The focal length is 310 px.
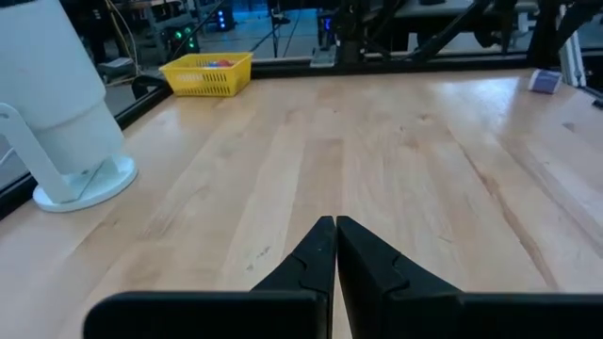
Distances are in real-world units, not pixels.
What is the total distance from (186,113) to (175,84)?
0.331 ft

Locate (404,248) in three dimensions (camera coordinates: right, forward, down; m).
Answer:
(0.080, 0.243, 0.060)

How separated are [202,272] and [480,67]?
62.8cm

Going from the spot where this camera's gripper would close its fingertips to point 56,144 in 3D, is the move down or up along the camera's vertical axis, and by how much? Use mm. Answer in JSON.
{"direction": "up", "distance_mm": 46}

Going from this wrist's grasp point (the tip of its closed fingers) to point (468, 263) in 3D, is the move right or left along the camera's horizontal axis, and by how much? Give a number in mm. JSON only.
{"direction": "right", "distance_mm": 113}

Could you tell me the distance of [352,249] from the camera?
0.080 metres

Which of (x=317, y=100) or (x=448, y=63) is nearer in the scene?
(x=317, y=100)

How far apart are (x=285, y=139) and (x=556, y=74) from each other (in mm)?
428

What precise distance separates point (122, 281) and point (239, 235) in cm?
9.5

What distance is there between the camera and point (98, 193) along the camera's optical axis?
12.62 inches

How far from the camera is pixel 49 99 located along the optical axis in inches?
10.29

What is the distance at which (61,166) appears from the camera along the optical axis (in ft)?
0.963

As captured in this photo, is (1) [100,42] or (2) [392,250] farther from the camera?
(1) [100,42]

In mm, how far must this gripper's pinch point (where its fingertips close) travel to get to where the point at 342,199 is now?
192

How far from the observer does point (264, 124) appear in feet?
1.509

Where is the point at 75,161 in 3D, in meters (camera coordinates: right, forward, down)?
(-0.227, 0.300, -0.012)

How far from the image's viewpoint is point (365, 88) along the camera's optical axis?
559mm

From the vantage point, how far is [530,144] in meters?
0.357

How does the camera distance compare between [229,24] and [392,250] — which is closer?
[392,250]

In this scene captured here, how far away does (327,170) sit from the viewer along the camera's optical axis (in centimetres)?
34.2

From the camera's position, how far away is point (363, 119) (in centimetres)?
45.0

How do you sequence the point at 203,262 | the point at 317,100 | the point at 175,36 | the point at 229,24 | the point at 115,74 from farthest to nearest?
1. the point at 229,24
2. the point at 175,36
3. the point at 115,74
4. the point at 317,100
5. the point at 203,262

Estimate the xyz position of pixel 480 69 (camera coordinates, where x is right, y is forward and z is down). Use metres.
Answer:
(0.350, 0.599, -0.206)

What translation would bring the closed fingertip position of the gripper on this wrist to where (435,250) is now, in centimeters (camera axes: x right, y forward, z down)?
(9.3, 12.9, 4.1)

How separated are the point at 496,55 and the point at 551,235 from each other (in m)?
0.503

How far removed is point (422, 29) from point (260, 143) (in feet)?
2.423

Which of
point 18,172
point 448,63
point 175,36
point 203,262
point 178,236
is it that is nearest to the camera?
point 203,262
